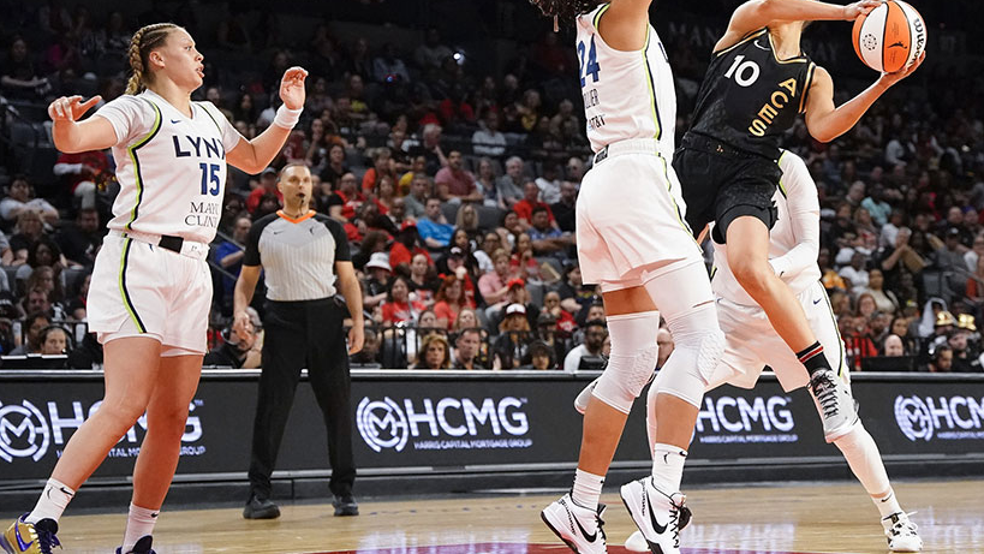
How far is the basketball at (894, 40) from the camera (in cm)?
606.2
